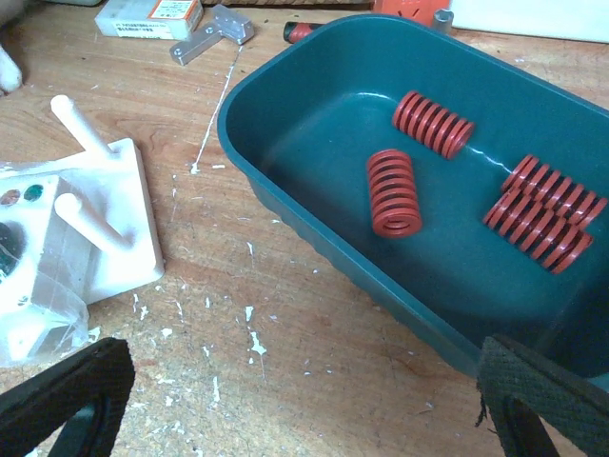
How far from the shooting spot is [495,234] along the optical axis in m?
0.238

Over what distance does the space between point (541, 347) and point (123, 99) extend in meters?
0.369

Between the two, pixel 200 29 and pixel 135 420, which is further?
pixel 200 29

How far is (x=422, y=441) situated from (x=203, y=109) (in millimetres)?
289

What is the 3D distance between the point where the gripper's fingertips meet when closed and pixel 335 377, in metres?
0.123

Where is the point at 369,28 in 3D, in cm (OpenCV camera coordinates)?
(4.9, -14.2, 26.2)

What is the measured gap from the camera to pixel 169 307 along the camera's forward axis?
0.764 ft

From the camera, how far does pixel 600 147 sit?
0.691 feet

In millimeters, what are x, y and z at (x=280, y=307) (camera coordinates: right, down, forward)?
(-13, 50, 228)

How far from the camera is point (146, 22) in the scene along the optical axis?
358 millimetres

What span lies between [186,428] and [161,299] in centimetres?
7.8

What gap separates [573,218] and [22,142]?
41.8 centimetres

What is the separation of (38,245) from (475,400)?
9.77 inches

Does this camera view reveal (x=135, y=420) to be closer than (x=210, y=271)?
Yes

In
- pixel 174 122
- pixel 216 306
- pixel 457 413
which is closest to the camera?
pixel 457 413

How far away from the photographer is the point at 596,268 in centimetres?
21.9

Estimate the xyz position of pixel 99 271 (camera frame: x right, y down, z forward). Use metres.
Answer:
(-0.128, 0.029, 0.232)

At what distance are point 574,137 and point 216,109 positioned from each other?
260mm

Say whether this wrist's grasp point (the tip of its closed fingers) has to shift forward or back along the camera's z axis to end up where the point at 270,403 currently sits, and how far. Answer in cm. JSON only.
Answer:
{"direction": "forward", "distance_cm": 10.7}

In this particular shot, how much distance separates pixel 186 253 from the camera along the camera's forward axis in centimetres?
25.1

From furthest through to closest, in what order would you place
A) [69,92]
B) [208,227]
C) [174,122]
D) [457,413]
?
1. [69,92]
2. [174,122]
3. [208,227]
4. [457,413]

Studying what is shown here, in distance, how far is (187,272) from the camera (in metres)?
0.244

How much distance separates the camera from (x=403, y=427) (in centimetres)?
19.2

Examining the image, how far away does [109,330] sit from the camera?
0.228 metres

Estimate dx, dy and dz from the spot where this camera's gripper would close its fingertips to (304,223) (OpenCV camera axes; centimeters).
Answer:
(0.0, -3.5, 8.9)

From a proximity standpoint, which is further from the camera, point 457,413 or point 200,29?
point 200,29

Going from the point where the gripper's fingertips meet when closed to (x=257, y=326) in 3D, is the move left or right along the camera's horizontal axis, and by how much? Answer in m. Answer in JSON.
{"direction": "left", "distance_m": 0.027}
